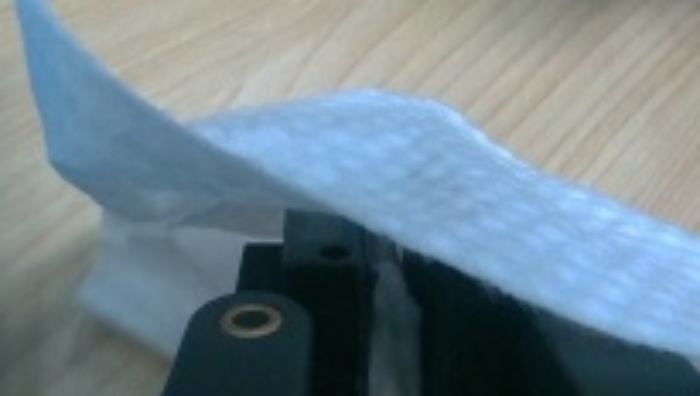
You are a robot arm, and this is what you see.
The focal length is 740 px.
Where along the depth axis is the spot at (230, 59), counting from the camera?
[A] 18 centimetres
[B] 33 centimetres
A
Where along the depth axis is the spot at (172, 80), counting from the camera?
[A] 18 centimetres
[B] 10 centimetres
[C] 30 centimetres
A
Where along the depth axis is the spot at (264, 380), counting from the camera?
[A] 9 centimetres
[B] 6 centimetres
B
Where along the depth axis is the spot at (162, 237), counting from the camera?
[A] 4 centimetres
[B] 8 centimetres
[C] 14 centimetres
C
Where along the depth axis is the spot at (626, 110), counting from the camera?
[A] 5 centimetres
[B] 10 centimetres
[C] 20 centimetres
C
